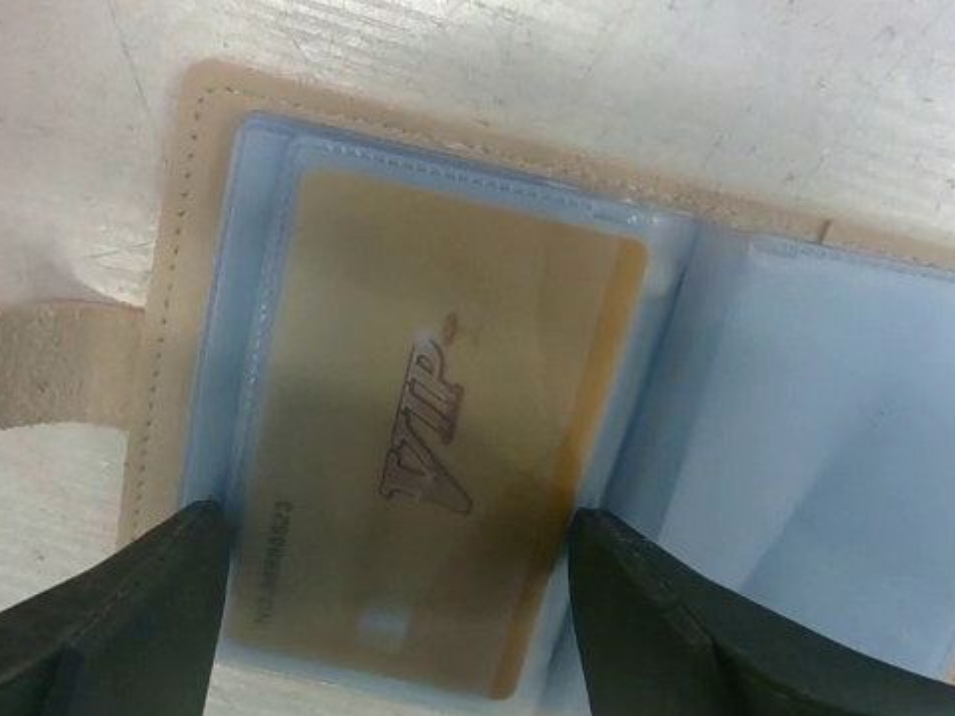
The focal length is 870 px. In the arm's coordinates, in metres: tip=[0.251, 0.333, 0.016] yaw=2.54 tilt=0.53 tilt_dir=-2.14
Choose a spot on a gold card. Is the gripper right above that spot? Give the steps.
Gold card: pixel (457, 304)
Spot straight below the gripper: (394, 519)
Error right in the image ≈ 0.010 m
Error up in the image ≈ 0.038 m
Image right, in the arm's axes = (cos(yaw), sin(yaw)) = (cos(2.54), sin(2.54)) = (-0.824, 0.566)
Image up, in the arm's axes = (-sin(yaw), cos(yaw)) = (-0.566, -0.824)
Move = error right × image right + error up × image up = 0.010 × (-0.824, 0.566) + 0.038 × (-0.566, -0.824) = (-0.030, -0.026) m
Target = tip + move = (0.251, 0.333) + (-0.030, -0.026) = (0.221, 0.307) m
Length of the move = √((-0.030)² + (-0.026)²) = 0.040 m
Lined up (within 0.02 m)? 0.040 ≥ 0.02, so no
